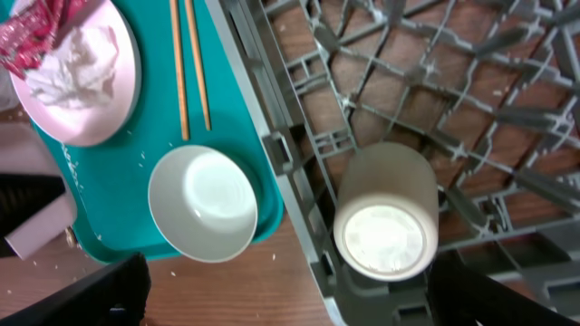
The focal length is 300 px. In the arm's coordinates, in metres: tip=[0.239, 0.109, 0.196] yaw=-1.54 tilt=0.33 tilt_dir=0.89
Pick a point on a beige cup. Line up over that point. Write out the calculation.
Beige cup: pixel (387, 212)
Going straight down, the gripper lands at: (340, 156)
Error right in the picture ≈ 0.036 m
Error up in the picture ≈ -0.006 m
Picture right, in the arm's axes = (cos(yaw), sin(yaw)) = (cos(-1.54), sin(-1.54)) = (0.031, -1.000)
Picture up, in the arm's axes = (-sin(yaw), cos(yaw)) = (1.000, 0.031)
Move = error right · picture right + error up · picture up = 0.036 · (0.031, -1.000) + (-0.006) · (1.000, 0.031) = (-0.005, -0.036) m
Target = tip + move = (0.239, 0.109) + (-0.005, -0.036) = (0.234, 0.073) m
Length of the move = √((-0.005)² + (-0.036)²) = 0.036 m
Already lined up (within 0.02 m)? 0.036 ≥ 0.02, so no
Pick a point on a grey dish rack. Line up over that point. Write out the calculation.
Grey dish rack: pixel (536, 259)
Going straight down, the gripper lands at: (340, 156)
Error right in the picture ≈ 0.158 m
Error up in the picture ≈ -0.068 m
Picture right, in the arm's axes = (cos(yaw), sin(yaw)) = (cos(-1.54), sin(-1.54)) = (0.031, -1.000)
Picture up, in the arm's axes = (-sin(yaw), cos(yaw)) = (1.000, 0.031)
Move = error right · picture right + error up · picture up = 0.158 · (0.031, -1.000) + (-0.068) · (1.000, 0.031) = (-0.063, -0.160) m
Target = tip + move = (0.239, 0.109) + (-0.063, -0.160) = (0.176, -0.051) m
Length of the move = √((-0.063)² + (-0.160)²) = 0.172 m
Already lined up (within 0.02 m)? 0.172 ≥ 0.02, so no
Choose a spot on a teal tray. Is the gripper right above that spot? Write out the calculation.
Teal tray: pixel (105, 176)
Going straight down, the gripper lands at: (340, 156)
Error right in the picture ≈ -0.295 m
Error up in the picture ≈ -0.044 m
Picture right, in the arm's axes = (cos(yaw), sin(yaw)) = (cos(-1.54), sin(-1.54)) = (0.031, -1.000)
Picture up, in the arm's axes = (-sin(yaw), cos(yaw)) = (1.000, 0.031)
Move = error right · picture right + error up · picture up = -0.295 · (0.031, -1.000) + (-0.044) · (1.000, 0.031) = (-0.053, 0.294) m
Target = tip + move = (0.239, 0.109) + (-0.053, 0.294) = (0.186, 0.403) m
Length of the move = √((-0.053)² + 0.294²) = 0.299 m
Lined up (within 0.02 m)? 0.299 ≥ 0.02, so no
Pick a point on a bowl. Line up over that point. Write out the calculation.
Bowl: pixel (202, 196)
Going straight down, the gripper lands at: (340, 156)
Error right in the picture ≈ -0.152 m
Error up in the picture ≈ -0.054 m
Picture right, in the arm's axes = (cos(yaw), sin(yaw)) = (cos(-1.54), sin(-1.54)) = (0.031, -1.000)
Picture up, in the arm's axes = (-sin(yaw), cos(yaw)) = (1.000, 0.031)
Move = error right · picture right + error up · picture up = -0.152 · (0.031, -1.000) + (-0.054) · (1.000, 0.031) = (-0.059, 0.150) m
Target = tip + move = (0.239, 0.109) + (-0.059, 0.150) = (0.180, 0.259) m
Length of the move = √((-0.059)² + 0.150²) = 0.161 m
Already lined up (within 0.02 m)? 0.161 ≥ 0.02, so no
